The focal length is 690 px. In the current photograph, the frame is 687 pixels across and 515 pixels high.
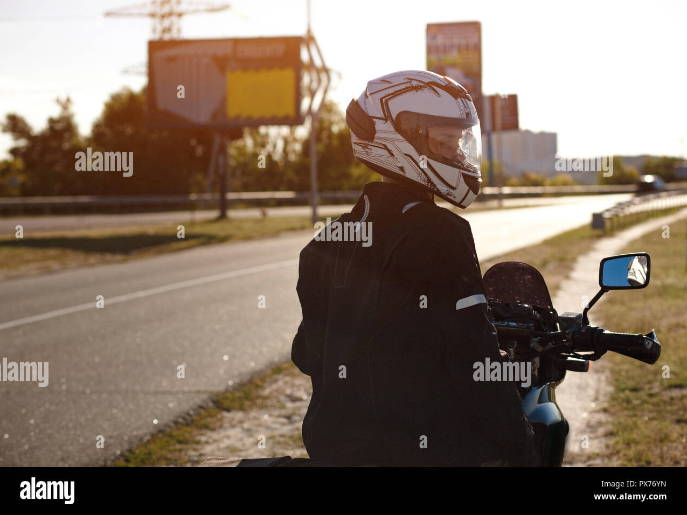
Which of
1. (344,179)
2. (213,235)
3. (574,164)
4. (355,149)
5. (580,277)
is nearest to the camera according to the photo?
(355,149)

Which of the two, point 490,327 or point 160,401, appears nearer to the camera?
point 490,327

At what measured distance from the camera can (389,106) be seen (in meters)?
1.97

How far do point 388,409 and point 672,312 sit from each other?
25.9ft

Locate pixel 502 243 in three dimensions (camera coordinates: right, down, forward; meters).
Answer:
(4.52, -0.41, 19.64)

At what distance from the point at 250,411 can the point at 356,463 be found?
3.77m

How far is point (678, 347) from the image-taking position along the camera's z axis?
6.79m

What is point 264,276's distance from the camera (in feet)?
44.0

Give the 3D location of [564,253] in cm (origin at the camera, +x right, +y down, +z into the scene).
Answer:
(519, -8, 1621)

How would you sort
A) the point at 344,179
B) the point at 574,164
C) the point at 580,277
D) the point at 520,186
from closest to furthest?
the point at 574,164
the point at 580,277
the point at 344,179
the point at 520,186

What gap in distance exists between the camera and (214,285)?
12.3 metres

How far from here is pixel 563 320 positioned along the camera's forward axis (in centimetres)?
225

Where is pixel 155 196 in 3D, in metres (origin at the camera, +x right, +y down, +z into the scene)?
(-11.84, -3.83, 43.62)

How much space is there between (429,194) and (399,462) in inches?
28.9

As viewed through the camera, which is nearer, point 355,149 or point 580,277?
point 355,149

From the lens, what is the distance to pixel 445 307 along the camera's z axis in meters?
1.69

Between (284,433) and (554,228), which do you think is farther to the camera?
(554,228)

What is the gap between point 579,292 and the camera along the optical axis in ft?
34.5

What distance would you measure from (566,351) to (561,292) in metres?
8.74

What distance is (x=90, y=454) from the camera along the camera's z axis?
4558 millimetres

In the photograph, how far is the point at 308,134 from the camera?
45.2m

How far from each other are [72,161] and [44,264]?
1621 inches

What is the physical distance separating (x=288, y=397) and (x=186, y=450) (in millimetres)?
1363
